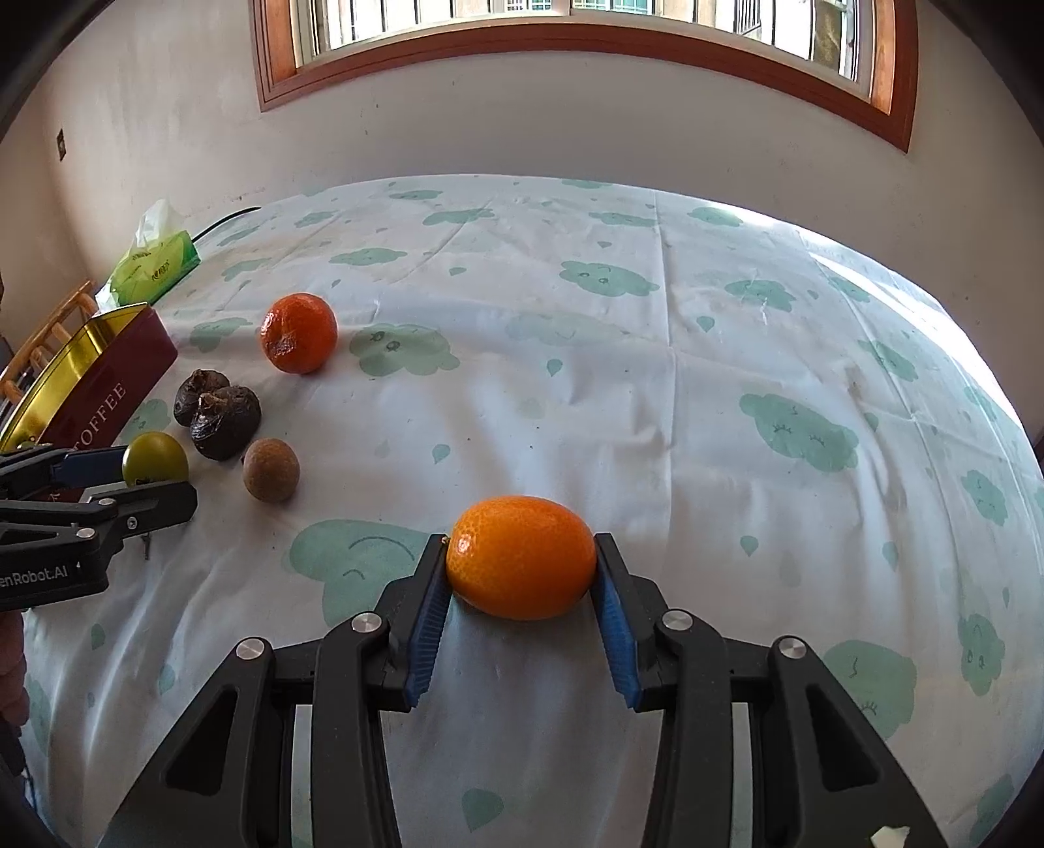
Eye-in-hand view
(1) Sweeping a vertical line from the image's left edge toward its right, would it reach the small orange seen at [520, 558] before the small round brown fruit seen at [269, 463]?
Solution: no
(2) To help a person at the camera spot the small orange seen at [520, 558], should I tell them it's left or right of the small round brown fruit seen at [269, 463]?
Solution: right
